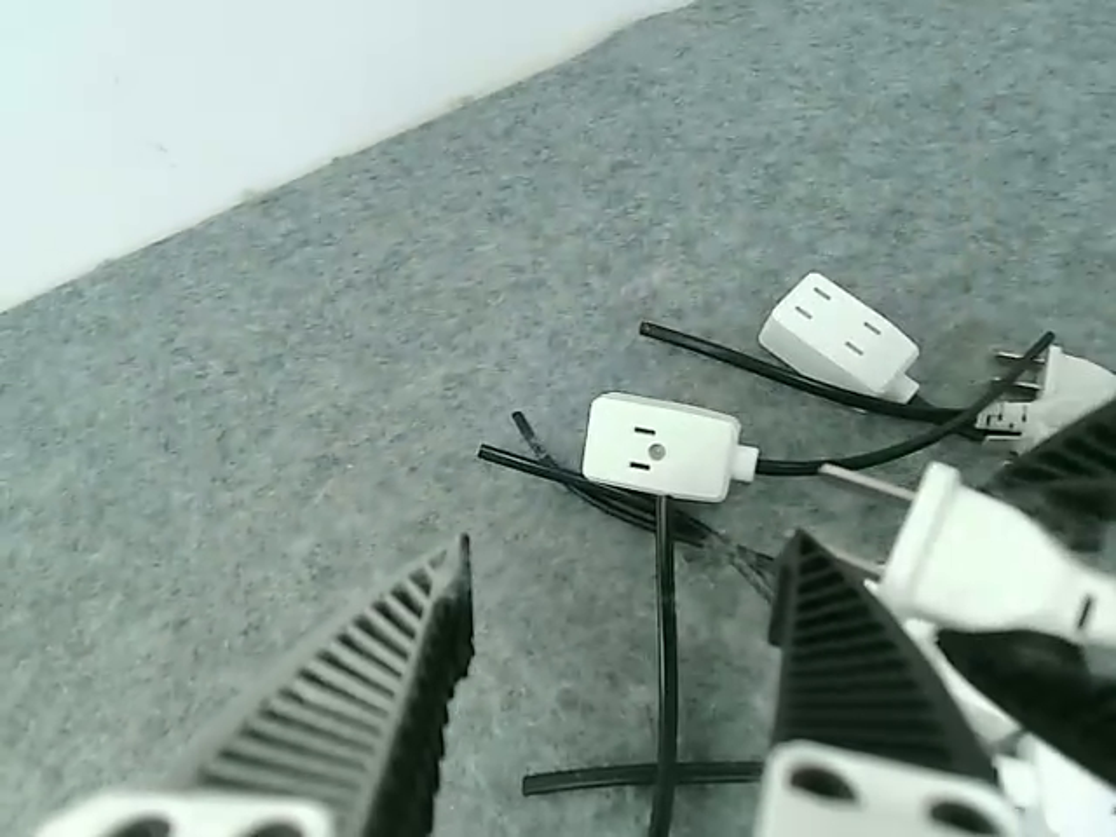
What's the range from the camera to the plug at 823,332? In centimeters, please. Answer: The plug at 823,332 has a depth from the camera of 28.1 centimeters.
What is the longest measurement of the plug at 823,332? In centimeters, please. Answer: The object referred to as the plug at 823,332 is roughly 5.7 centimeters long.
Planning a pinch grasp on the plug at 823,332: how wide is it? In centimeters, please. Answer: The width across the plug at 823,332 works out to 3.2 centimeters.
